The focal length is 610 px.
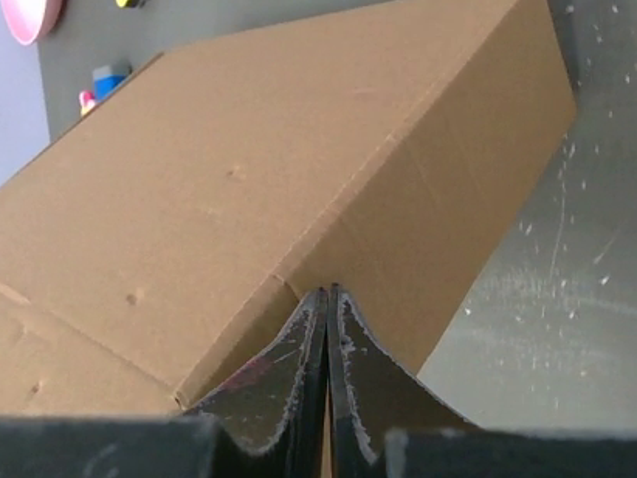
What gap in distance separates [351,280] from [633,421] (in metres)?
0.162

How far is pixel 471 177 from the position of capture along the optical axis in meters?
0.197

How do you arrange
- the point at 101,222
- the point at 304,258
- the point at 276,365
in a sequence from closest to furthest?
1. the point at 276,365
2. the point at 304,258
3. the point at 101,222

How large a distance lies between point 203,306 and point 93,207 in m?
0.105

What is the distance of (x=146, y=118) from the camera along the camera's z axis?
288mm

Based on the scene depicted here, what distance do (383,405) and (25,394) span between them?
121mm

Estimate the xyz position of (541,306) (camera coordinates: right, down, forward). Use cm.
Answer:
(10.1, 3.1, 27.3)

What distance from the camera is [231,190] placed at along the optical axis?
192 mm

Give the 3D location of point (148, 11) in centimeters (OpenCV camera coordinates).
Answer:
(-14.7, -19.6, 52.2)

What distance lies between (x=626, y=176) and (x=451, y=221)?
91mm

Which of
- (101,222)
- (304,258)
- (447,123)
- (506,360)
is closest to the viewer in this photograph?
(304,258)

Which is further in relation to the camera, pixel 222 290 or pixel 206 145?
pixel 206 145

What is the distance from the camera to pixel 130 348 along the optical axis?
15.6 centimetres

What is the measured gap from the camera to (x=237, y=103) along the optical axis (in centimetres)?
24.7

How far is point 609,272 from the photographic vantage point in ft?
0.805

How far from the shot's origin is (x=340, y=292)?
0.139 m

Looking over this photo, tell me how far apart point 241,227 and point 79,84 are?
22.73 inches

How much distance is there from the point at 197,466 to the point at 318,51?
0.236 metres

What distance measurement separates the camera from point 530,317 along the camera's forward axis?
278 mm

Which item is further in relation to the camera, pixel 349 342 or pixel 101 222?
pixel 101 222

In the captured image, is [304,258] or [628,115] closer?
[304,258]

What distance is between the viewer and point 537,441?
0.033m

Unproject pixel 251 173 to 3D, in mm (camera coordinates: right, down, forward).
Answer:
(-21, -21, 195)
